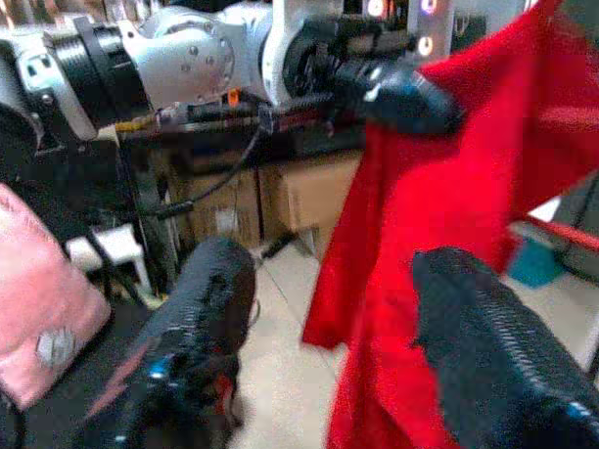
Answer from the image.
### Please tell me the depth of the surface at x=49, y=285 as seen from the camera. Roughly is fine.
About 0.76 metres

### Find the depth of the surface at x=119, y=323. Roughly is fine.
About 0.91 metres

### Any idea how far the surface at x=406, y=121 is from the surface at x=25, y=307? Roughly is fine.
About 0.79 metres

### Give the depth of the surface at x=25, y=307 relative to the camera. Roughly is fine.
About 0.72 metres

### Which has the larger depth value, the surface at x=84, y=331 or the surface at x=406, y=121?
The surface at x=84, y=331

